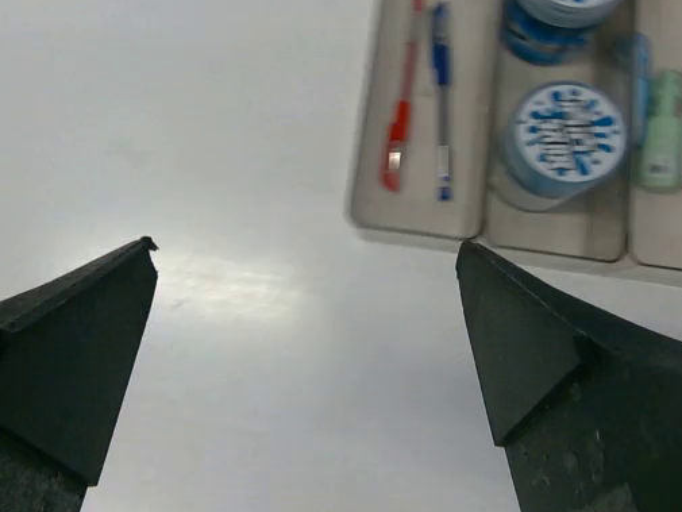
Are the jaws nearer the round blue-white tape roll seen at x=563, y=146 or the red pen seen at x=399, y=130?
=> The round blue-white tape roll
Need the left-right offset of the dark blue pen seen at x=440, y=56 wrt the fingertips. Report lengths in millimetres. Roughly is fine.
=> 88 millimeters right
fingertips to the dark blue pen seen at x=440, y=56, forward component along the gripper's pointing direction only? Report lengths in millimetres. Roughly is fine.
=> 240 millimeters
